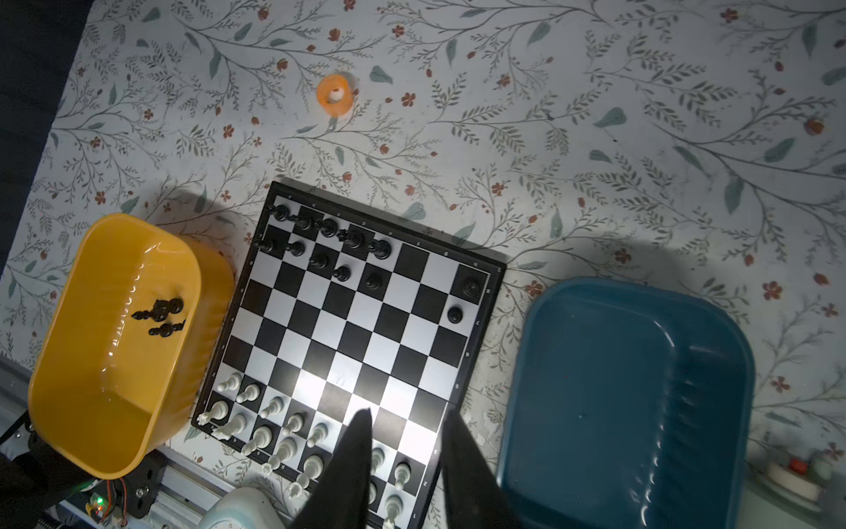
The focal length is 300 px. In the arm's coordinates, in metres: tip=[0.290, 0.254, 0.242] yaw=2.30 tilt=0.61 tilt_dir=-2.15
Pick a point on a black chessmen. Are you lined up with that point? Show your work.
Black chessmen: pixel (380, 247)
Going straight down, the gripper lands at: (441, 335)
Gap right in the image ≈ -0.063 m
Gap up in the image ≈ 0.086 m
Image right, in the arm's axes = (cos(yaw), sin(yaw)) = (cos(2.30), sin(2.30)) = (-0.666, 0.746)
Image up, in the arm's axes = (-sin(yaw), cos(yaw)) = (-0.746, -0.666)
Move = gap right × image right + gap up × image up = -0.063 × (-0.666, 0.746) + 0.086 × (-0.746, -0.666) = (-0.022, -0.104) m
Goal = tip + move = (0.290, 0.254) + (-0.022, -0.104) = (0.268, 0.150) m
Distance to move = √((-0.022)² + (-0.104)²) = 0.106 m
Lined up (within 0.02 m)? 0.106 ≥ 0.02, so no
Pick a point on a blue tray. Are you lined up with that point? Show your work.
Blue tray: pixel (627, 423)
Going straight down, the gripper lands at: (441, 335)
Gap right in the image ≈ 0.175 m
Gap up in the image ≈ -0.076 m
Image right, in the arm's axes = (cos(yaw), sin(yaw)) = (cos(2.30), sin(2.30)) = (-0.666, 0.746)
Image up, in the arm's axes = (-sin(yaw), cos(yaw)) = (-0.746, -0.666)
Move = gap right × image right + gap up × image up = 0.175 × (-0.666, 0.746) + (-0.076) × (-0.746, -0.666) = (-0.060, 0.181) m
Goal = tip + move = (0.290, 0.254) + (-0.060, 0.181) = (0.230, 0.435) m
Distance to move = √((-0.060)² + 0.181²) = 0.191 m
Lined up (within 0.02 m)? 0.191 ≥ 0.02, so no
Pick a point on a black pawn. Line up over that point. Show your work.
Black pawn: pixel (454, 314)
Going straight down, the gripper lands at: (441, 335)
Gap right in the image ≈ 0.012 m
Gap up in the image ≈ 0.020 m
Image right, in the arm's axes = (cos(yaw), sin(yaw)) = (cos(2.30), sin(2.30)) = (-0.666, 0.746)
Image up, in the arm's axes = (-sin(yaw), cos(yaw)) = (-0.746, -0.666)
Move = gap right × image right + gap up × image up = 0.012 × (-0.666, 0.746) + 0.020 × (-0.746, -0.666) = (-0.023, -0.004) m
Goal = tip + move = (0.290, 0.254) + (-0.023, -0.004) = (0.267, 0.250) m
Distance to move = √((-0.023)² + (-0.004)²) = 0.023 m
Lined up before moving (within 0.02 m)? 0.023 ≥ 0.02, so no
